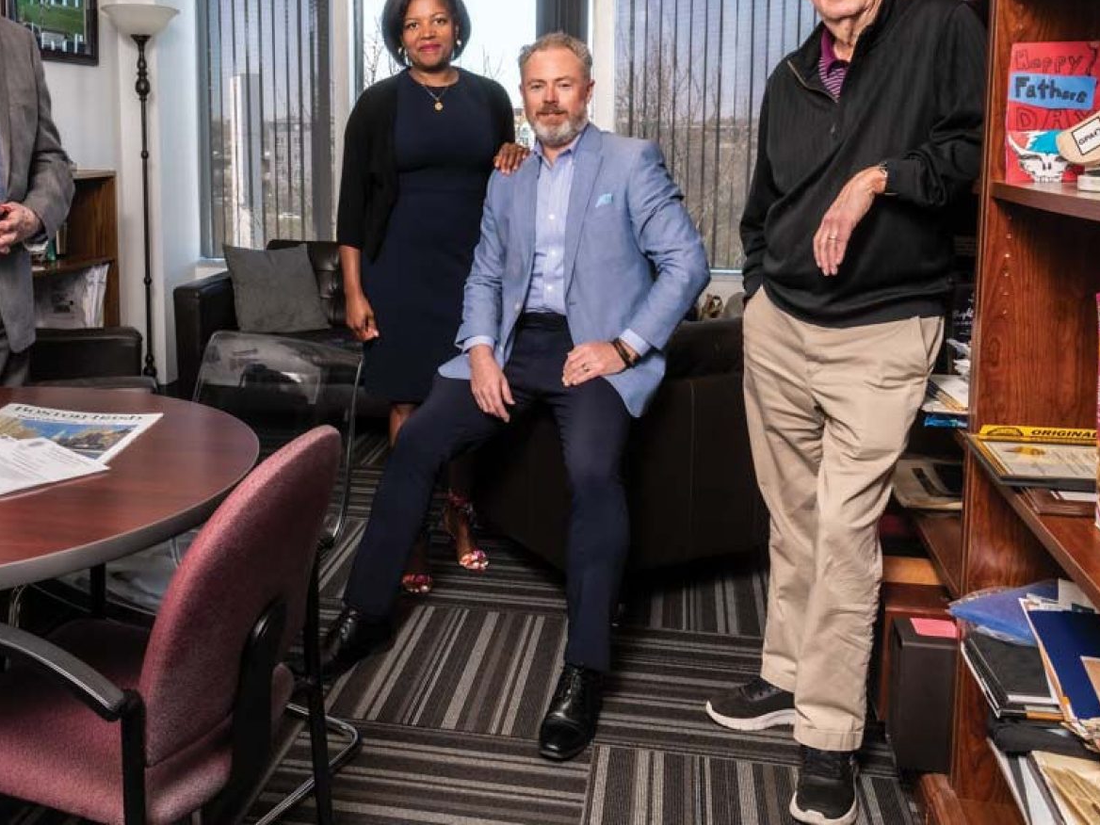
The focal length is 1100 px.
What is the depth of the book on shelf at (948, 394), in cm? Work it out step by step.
Endpoints: (926, 394), (969, 394)
Actual size ≈ 7.7 cm
Apparent size = 969 − 926 = 43 px
Depth = focal length × actual size / apparent size = 1100 × 7.7 / 43 = 197.0 cm
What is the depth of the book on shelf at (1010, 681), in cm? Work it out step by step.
Endpoints: (965, 633), (1060, 718)
Actual size ≈ 18.1 cm
Apparent size = √((1060 − 965)² + (718 − 633)²) = 127 px
Depth = focal length × actual size / apparent size = 1100 × 18.1 / 127 = 156.8 cm
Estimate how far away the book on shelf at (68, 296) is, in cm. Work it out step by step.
Endpoints: (35, 296), (105, 296)
Actual size ≈ 28.7 cm
Apparent size = 105 − 35 = 70 px
Depth = focal length × actual size / apparent size = 1100 × 28.7 / 70 = 451.0 cm
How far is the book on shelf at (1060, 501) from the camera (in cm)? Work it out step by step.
Endpoints: (1016, 496), (1095, 504)
Actual size ≈ 10.6 cm
Apparent size = √((1095 − 1016)² + (504 − 496)²) = 79 px
Depth = focal length × actual size / apparent size = 1100 × 10.6 / 79 = 147.6 cm
